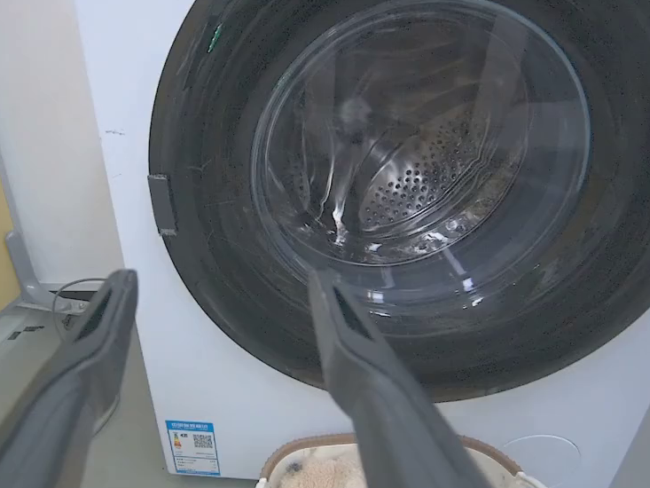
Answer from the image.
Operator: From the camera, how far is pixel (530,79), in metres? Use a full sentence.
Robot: Along the camera's viewing axis, pixel (530,79) is 0.427 metres out.
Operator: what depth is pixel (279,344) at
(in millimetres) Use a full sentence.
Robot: Measured from the camera, pixel (279,344) is 478 millimetres away.
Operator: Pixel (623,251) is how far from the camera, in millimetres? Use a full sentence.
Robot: Pixel (623,251) appears at a camera distance of 443 millimetres.
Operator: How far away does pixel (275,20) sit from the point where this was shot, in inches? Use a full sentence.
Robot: The z-distance from the camera to pixel (275,20) is 14.3 inches.
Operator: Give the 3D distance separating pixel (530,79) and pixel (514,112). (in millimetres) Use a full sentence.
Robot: The estimated distance from pixel (514,112) to pixel (530,79) is 31 millimetres.
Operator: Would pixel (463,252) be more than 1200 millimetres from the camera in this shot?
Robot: no
